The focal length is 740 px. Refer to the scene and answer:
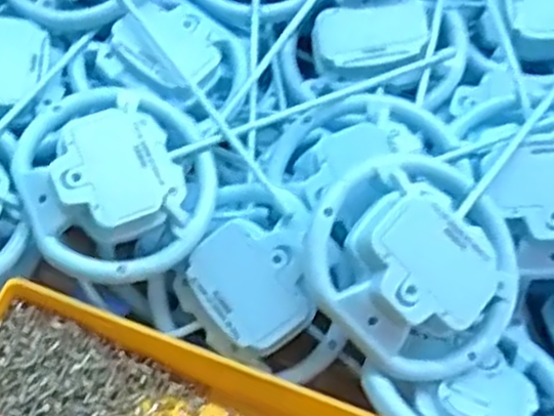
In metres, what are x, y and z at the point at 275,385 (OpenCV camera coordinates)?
(-0.002, 0.087, 0.369)

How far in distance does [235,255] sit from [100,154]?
83 mm

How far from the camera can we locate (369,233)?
34.8 cm

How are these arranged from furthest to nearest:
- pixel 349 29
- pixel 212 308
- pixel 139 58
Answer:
pixel 349 29
pixel 139 58
pixel 212 308

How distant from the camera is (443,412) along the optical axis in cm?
35.7

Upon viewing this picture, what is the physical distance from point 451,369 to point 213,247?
0.402 ft

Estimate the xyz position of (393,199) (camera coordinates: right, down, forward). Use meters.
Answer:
(0.052, -0.004, 0.359)

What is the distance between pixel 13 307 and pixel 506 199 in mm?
253

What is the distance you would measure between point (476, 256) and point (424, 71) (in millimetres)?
129

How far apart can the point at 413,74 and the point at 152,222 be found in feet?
0.601

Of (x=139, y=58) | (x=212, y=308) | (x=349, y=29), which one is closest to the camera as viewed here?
(x=212, y=308)

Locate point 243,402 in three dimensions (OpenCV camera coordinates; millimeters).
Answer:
(-18, 96, 370)

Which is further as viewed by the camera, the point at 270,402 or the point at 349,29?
the point at 349,29

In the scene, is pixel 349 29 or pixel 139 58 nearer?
pixel 139 58

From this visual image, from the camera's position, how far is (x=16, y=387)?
1.092 ft

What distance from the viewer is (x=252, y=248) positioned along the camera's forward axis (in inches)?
14.44

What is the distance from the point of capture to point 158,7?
42.1 centimetres

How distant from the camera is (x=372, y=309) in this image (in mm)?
348

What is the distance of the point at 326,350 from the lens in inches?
14.67

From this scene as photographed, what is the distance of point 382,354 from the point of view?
353mm

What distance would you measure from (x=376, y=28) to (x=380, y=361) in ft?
0.657

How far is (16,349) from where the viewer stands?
0.341 metres

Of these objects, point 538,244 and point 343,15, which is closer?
point 538,244
